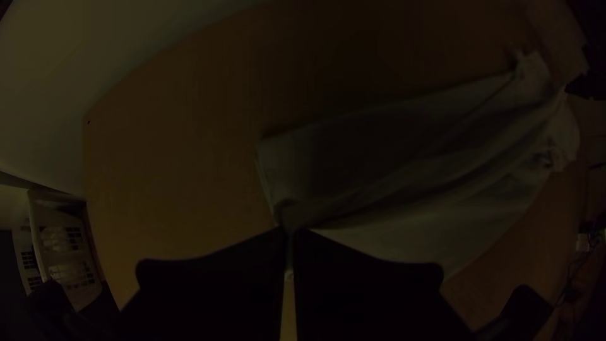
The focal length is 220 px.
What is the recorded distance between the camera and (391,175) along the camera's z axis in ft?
0.54

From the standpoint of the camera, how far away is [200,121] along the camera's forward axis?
209 mm

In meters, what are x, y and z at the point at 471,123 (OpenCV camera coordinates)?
(0.204, -0.056, 0.175)

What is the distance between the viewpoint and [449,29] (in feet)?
0.67

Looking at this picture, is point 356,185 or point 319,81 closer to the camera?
point 356,185

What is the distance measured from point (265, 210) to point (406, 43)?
0.25 meters

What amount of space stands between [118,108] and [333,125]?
11.30 inches

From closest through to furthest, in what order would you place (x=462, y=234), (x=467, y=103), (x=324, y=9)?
1. (x=462, y=234)
2. (x=467, y=103)
3. (x=324, y=9)

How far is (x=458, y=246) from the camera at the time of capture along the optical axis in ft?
0.50

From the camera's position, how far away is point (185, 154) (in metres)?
0.20

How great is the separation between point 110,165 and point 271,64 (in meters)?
0.24

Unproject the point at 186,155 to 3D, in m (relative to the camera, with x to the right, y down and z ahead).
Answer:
(-0.105, -0.018, 0.205)

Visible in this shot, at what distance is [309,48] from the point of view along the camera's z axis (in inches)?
8.34

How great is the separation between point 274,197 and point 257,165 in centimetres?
3.5

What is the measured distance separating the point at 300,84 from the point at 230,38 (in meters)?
0.12

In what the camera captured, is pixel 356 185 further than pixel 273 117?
No

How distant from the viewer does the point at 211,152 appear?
0.20 metres

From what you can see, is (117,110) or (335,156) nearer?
(335,156)

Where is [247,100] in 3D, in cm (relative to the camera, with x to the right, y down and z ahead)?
(-4.1, -7.2, 20.8)

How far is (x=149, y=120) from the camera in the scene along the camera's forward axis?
8.53 inches

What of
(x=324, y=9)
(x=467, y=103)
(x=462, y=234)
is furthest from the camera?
(x=324, y=9)

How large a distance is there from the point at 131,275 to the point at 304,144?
0.25m

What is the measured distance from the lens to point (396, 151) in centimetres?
16.9
